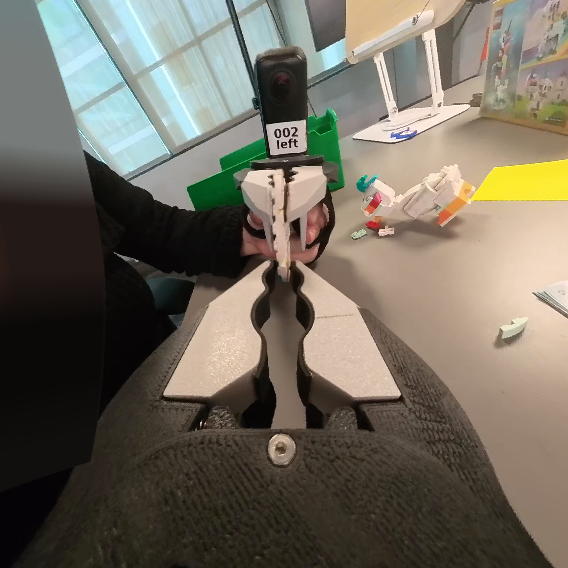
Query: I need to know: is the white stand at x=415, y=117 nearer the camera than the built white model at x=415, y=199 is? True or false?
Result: False.
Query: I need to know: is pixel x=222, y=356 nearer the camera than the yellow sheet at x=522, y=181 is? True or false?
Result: True.
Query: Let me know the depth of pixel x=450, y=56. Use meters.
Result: 1.266 meters.
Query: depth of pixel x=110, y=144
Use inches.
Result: 102.5 inches.
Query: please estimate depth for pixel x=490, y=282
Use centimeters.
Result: 17.8 centimeters.
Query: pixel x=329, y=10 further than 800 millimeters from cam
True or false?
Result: True.
